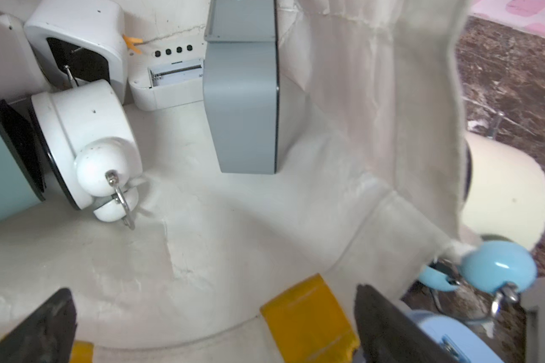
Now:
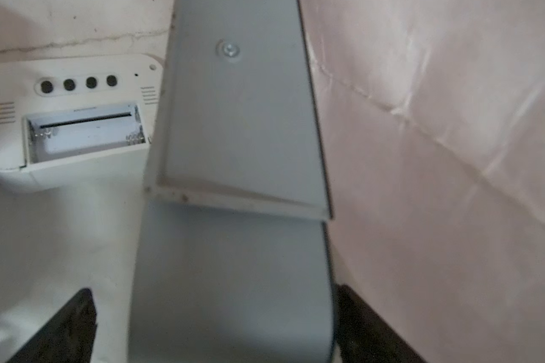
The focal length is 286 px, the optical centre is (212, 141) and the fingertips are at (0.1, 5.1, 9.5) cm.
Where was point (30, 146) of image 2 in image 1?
[152, 82]
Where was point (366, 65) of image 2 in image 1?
out of view
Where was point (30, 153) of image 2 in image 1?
[152, 84]
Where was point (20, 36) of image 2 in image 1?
[142, 34]
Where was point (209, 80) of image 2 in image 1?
[231, 11]
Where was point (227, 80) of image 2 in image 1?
[239, 9]
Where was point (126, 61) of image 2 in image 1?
[196, 37]
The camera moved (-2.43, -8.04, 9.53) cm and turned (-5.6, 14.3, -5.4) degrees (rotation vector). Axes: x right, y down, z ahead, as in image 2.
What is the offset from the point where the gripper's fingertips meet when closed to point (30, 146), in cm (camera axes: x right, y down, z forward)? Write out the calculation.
Match in image 1: (152, 82)
Lens distortion: small
Corrected for the turn = (152, 82) rotated by (5.6, -14.3, 5.4) degrees = (77, 36)
Disparity in y = 36 - 146 = -110 px
Pixels from centre = 36 - 141 = -105 px
Depth = (focal length · move down - pixels from centre · move ahead) / disparity = (286 · (-8.04) - (-105) · 9.53) / (-110) = (-2299.44 - (-1000.65)) / (-110) = -1298.79 / (-110) = 11.8 cm
Right of the camera = (x - centre x) · depth / focal length = (30 - 212) · 11.8 / 286 = -7.5 cm
Down from the camera = (y - centre y) · depth / focal length = (146 - 141) · 11.8 / 286 = 0.2 cm
Offset = (right, down, depth) - fingertips = (-7.5, 0.2, 11.8) - (0.1, 5.1, 9.5) = (-7.6, -4.9, 2.3) cm
Would the fingertips close on that exact spot? no
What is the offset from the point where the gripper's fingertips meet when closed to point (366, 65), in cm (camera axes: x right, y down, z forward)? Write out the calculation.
Match in image 1: out of view, so can't triangulate
Depth by eye ≈ 9.6 cm
Right of the camera = (x - centre x) · depth / focal length = (366 - 212) · 9.6 / 286 = 5.2 cm
Down from the camera = (y - centre y) · depth / focal length = (65 - 141) · 9.6 / 286 = -2.6 cm
Offset = (right, down, depth) - fingertips = (5.2, -2.6, 9.6) - (0.1, 5.1, 9.5) = (5.1, -7.7, 0.1) cm
Would the fingertips close on that exact spot? no
